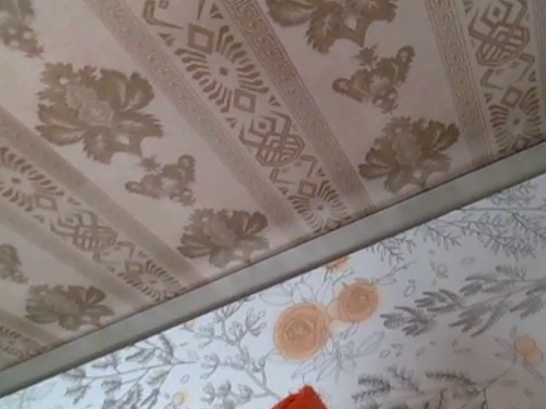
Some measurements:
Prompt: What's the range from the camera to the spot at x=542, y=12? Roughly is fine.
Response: 0.31 m.

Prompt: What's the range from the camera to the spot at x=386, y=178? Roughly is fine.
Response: 0.40 m.

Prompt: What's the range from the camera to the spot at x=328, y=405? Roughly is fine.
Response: 0.34 m.

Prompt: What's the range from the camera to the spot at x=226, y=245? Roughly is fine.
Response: 0.42 m.

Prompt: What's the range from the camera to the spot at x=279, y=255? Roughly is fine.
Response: 0.43 m.

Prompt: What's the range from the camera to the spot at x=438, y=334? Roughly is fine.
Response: 0.33 m.

